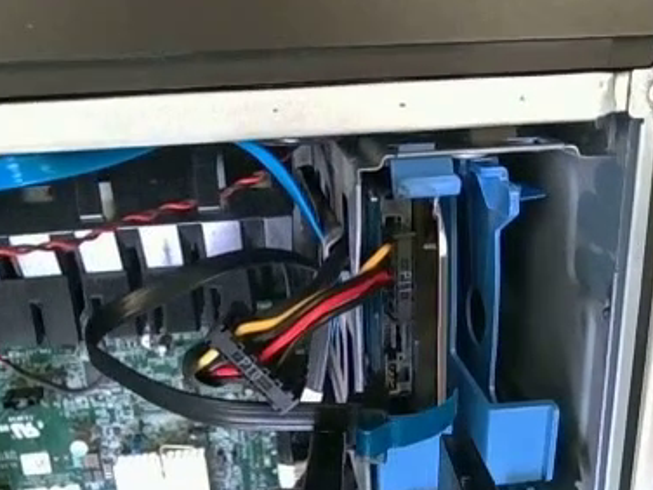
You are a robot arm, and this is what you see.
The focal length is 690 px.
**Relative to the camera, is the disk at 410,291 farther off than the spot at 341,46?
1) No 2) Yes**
2

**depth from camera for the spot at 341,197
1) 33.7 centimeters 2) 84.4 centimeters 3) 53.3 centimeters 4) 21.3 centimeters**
4

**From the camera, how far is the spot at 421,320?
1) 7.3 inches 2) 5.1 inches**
1

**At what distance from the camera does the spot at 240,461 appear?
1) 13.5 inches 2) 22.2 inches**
1

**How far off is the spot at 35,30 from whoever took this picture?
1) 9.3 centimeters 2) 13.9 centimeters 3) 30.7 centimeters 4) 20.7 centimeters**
2

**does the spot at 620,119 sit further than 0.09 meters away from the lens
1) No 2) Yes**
2

